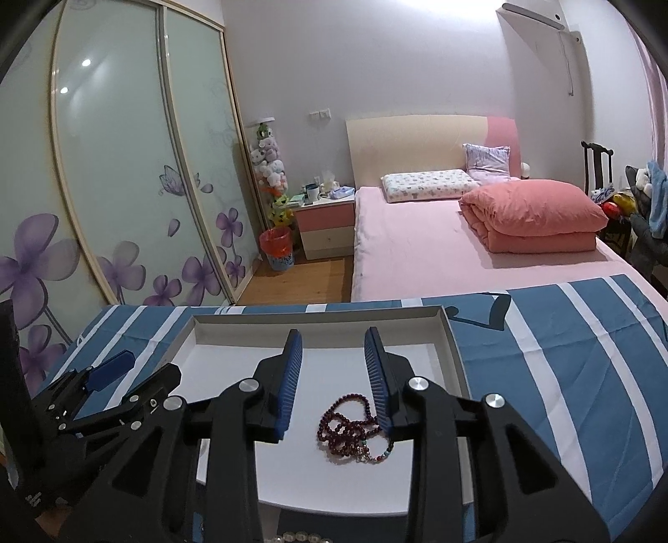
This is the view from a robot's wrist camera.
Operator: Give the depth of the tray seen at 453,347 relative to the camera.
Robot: roughly 219 mm
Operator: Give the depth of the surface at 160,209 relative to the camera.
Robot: roughly 1106 mm
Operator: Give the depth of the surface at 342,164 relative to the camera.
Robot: roughly 2003 mm
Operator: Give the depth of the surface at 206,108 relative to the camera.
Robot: roughly 1405 mm
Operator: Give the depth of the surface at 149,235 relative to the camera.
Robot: roughly 1031 mm
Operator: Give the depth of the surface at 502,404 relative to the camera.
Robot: roughly 61 mm
